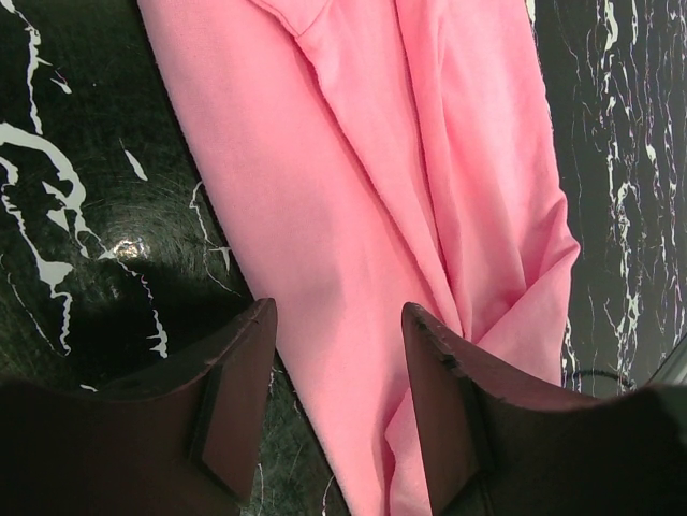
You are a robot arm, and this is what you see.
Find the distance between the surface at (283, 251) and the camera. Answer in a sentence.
The surface at (283, 251) lies at roughly 15.8 centimetres from the camera.

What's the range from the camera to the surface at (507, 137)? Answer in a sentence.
The photo places the surface at (507, 137) at a depth of 23.5 centimetres.

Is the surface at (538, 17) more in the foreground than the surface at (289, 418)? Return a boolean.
False

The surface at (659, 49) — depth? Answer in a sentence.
Seen from the camera, the surface at (659, 49) lies at a depth of 40.9 centimetres.

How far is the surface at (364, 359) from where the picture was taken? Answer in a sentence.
The surface at (364, 359) is at a depth of 18.6 centimetres.

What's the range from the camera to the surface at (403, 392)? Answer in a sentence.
Measured from the camera, the surface at (403, 392) is 20.3 centimetres away.

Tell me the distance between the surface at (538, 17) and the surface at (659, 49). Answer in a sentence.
The straight-line distance between the surface at (538, 17) and the surface at (659, 49) is 23.5 centimetres.

